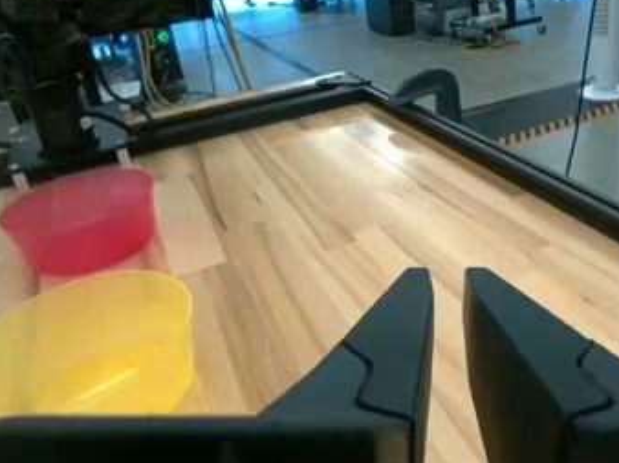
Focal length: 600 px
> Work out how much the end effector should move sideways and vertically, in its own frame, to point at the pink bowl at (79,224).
left 255 mm and down 128 mm
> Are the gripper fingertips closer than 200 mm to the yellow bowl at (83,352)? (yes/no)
no
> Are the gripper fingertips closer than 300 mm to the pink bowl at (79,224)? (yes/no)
no
